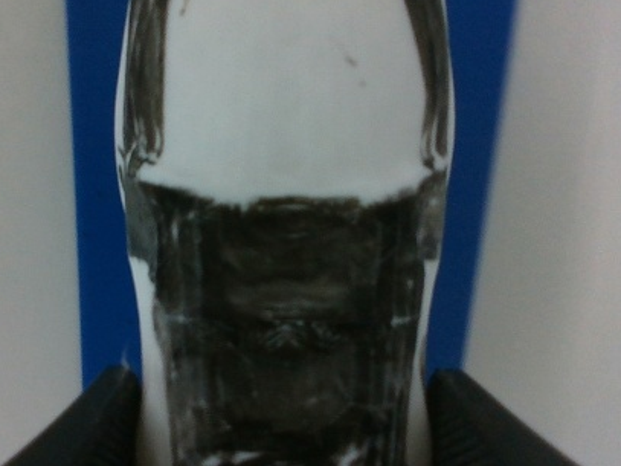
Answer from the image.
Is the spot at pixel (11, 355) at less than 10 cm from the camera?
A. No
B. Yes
A. No
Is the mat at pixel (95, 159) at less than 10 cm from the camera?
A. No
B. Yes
A. No
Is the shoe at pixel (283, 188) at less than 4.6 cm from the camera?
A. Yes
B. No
B. No
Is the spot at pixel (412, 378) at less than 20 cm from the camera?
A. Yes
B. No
A. Yes
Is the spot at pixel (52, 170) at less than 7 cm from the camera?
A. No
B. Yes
A. No
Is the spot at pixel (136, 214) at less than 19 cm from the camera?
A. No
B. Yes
B. Yes
